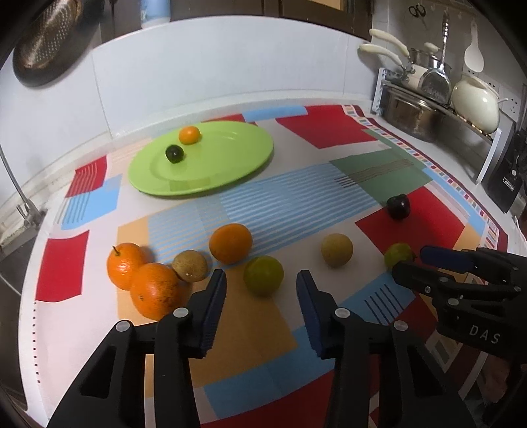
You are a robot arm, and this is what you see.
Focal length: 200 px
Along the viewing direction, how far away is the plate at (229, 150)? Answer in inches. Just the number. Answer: 11.4
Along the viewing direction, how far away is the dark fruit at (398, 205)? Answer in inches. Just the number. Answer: 7.3
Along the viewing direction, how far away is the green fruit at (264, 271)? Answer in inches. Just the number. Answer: 5.4
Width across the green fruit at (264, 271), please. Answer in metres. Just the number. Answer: 0.028
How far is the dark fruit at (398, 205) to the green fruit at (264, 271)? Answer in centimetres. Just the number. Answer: 16.6
